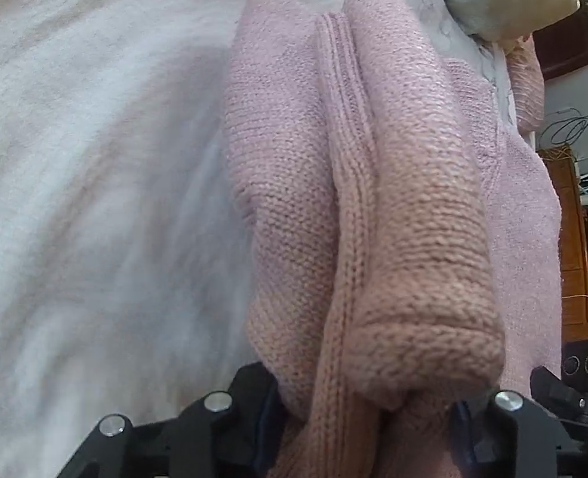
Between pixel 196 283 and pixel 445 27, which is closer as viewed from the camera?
pixel 196 283

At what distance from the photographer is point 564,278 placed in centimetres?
162.6

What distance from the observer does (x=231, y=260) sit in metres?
0.140

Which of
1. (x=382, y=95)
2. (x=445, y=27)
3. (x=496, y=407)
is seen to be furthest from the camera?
(x=445, y=27)

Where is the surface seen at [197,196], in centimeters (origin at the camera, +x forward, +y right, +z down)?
(13.1, -3.6, -1.6)

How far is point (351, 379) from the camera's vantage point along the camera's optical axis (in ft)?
0.231

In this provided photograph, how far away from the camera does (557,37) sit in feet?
3.870

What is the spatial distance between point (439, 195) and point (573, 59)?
6.459 feet

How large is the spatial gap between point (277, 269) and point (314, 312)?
0.048 feet

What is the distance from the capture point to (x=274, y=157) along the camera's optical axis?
0.097 metres

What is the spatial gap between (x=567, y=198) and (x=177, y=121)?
239.1 cm

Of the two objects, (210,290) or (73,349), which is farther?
(210,290)

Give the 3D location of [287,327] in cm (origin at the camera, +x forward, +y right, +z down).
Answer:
(8.9, -0.2, 2.2)

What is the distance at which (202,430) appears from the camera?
72 mm

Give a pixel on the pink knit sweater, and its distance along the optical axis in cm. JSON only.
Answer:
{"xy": [392, 211], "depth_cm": 7.7}

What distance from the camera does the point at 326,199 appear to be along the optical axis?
0.302 feet

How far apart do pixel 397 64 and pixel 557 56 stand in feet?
6.199

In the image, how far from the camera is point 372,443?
0.075m

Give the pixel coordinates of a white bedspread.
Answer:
[34,151]
